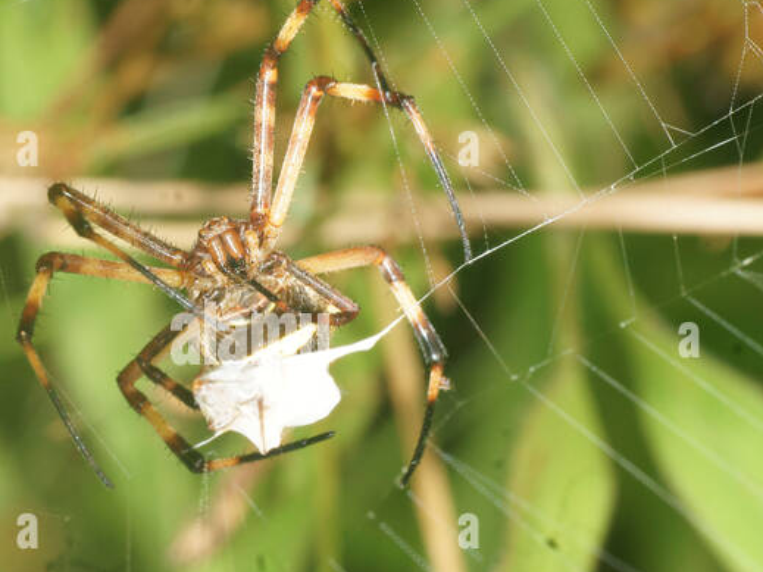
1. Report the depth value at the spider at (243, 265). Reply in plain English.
Somewhere near 11.1 cm.
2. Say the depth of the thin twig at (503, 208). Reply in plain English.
Looks like 12.0 cm.
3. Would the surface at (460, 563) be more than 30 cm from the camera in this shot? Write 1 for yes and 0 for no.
0
